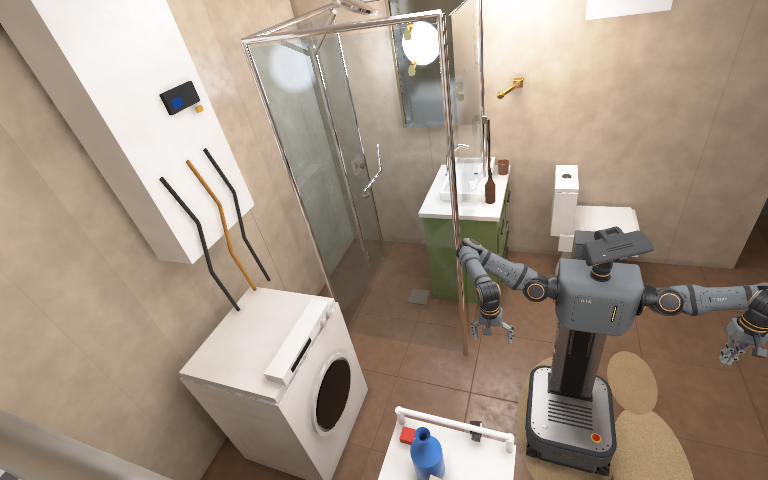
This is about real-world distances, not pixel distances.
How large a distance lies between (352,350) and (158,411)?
41.88 inches

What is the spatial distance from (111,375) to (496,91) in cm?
277.6

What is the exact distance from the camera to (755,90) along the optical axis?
2.22m

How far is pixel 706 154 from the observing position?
250.4cm

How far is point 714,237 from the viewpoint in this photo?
2.81 metres

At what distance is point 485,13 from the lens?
7.988 ft

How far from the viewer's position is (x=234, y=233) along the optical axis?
2.45 metres

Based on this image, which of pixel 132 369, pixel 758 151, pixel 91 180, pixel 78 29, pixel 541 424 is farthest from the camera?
pixel 758 151

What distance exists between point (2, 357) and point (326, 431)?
139.9 centimetres

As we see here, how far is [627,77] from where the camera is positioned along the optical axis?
2391mm

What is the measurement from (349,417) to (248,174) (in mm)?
1660

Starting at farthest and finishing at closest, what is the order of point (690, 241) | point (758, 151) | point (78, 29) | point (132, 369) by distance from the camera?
point (690, 241), point (758, 151), point (132, 369), point (78, 29)

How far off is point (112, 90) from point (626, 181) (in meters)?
3.05

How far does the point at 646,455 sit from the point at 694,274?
1.58 meters

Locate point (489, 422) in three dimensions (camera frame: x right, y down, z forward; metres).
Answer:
(0.628, 1.087, 2.315)

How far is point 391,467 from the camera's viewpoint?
1319 millimetres

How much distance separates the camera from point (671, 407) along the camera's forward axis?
2207 millimetres

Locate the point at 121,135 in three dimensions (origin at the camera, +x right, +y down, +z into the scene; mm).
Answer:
(-1010, -402, 1496)

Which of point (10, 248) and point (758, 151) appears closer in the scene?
point (10, 248)

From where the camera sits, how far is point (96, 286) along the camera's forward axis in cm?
170.1

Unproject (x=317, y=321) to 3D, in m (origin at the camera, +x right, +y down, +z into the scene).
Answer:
(-0.329, 0.403, 1.925)

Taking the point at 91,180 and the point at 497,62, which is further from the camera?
the point at 497,62

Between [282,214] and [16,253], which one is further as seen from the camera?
[282,214]
